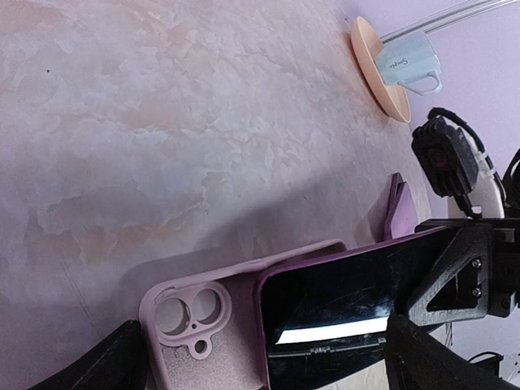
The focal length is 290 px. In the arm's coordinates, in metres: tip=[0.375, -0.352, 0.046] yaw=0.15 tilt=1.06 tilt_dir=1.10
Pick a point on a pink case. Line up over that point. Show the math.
Pink case: pixel (226, 365)
Spot straight below the gripper: (208, 328)
Error right in the picture ≈ 0.009 m
Error up in the picture ≈ -0.020 m
Picture right, in the arm's axes = (cos(yaw), sin(yaw)) = (cos(0.15), sin(0.15)) = (0.989, 0.149)
Picture up, in the arm's axes = (-sin(yaw), cos(yaw)) = (-0.149, 0.989)
Move = error right × picture right + error up × picture up = 0.009 × (0.989, 0.149) + (-0.020) × (-0.149, 0.989) = (0.012, -0.018) m
New position = tip + move = (0.375, -0.352) + (0.012, -0.018) = (0.387, -0.370) m
Distance to move = √(0.012² + (-0.018)²) = 0.022 m
Already lined up (within 0.02 m)? 0.022 ≥ 0.02, so no
